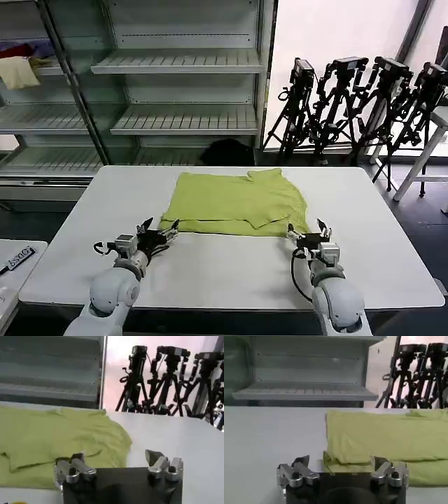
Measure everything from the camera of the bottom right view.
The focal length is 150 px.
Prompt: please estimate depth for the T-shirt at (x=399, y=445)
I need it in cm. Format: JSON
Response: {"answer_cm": 32.1}

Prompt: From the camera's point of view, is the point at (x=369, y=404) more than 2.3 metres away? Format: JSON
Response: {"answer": false}

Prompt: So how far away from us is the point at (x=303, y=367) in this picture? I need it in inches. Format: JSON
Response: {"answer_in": 47.6}

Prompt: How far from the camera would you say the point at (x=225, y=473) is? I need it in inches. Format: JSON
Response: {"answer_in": 8.5}

